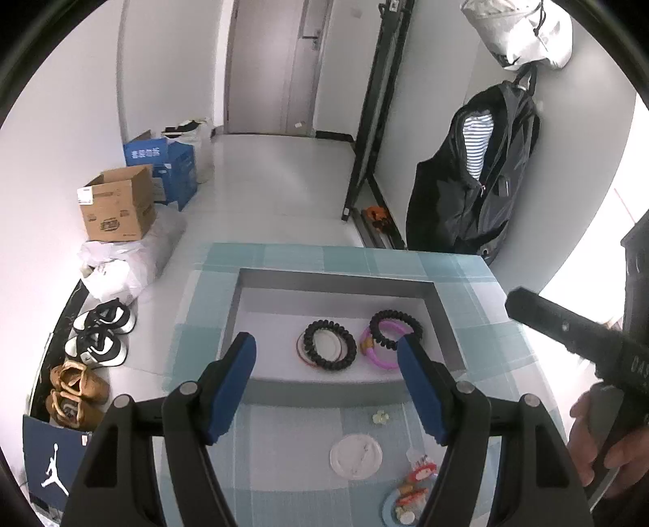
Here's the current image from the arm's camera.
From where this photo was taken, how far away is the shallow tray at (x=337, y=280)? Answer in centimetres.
21.7 cm

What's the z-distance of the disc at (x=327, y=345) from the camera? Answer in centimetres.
22.6 cm

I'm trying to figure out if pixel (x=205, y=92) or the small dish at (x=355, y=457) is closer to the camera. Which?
the small dish at (x=355, y=457)

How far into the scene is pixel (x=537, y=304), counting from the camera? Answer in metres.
0.093 m

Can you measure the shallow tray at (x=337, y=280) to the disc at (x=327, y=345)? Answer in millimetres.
62 mm

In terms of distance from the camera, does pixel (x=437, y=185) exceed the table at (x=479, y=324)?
yes

